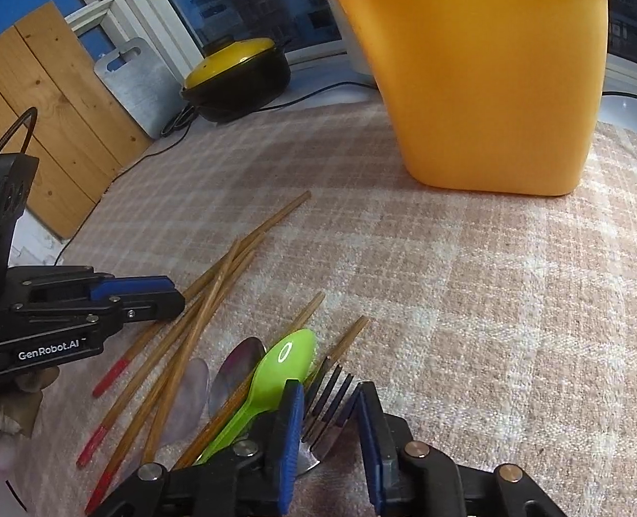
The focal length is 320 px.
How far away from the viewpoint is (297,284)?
172mm

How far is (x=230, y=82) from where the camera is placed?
35.4cm

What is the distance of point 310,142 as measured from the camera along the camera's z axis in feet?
0.894

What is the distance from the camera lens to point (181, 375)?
16.0cm

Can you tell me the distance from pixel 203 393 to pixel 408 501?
4.99 inches

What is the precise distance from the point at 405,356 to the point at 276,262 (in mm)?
98

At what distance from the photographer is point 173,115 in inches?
23.05

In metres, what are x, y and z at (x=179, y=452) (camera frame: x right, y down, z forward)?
(-0.075, 0.099, 0.130)

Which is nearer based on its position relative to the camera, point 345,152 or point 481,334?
point 481,334

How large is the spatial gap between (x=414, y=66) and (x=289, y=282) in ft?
0.430

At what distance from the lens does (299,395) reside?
0.324 feet

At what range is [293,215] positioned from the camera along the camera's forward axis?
8.36 inches

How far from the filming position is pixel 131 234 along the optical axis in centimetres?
30.7

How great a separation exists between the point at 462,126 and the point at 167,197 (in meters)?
0.302

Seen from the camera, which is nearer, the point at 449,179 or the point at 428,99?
the point at 428,99

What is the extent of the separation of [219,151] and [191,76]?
15.7 centimetres

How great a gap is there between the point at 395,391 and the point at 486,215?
10.8cm

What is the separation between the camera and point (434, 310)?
13.4cm

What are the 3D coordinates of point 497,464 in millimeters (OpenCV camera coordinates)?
(67, 74, 83)

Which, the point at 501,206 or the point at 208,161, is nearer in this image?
the point at 501,206

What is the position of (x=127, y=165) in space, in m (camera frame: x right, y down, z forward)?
(-0.371, -0.197, 0.520)

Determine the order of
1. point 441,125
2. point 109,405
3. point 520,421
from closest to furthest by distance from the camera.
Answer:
point 520,421, point 441,125, point 109,405

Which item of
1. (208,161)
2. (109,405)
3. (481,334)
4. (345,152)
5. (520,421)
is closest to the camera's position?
(520,421)
